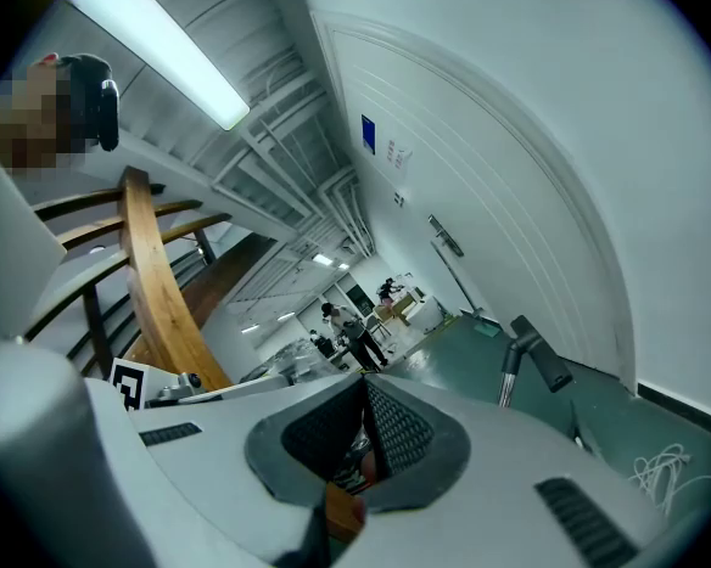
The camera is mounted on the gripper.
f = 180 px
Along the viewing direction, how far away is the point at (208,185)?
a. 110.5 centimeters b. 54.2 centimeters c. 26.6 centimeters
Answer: a
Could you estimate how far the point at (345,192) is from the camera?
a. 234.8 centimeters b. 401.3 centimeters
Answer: a
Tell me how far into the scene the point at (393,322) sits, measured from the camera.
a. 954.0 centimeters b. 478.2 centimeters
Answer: b
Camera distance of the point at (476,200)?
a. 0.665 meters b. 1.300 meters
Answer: a
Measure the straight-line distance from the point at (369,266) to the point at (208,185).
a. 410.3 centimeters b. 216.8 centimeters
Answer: a
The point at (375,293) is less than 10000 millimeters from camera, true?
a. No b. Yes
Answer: b
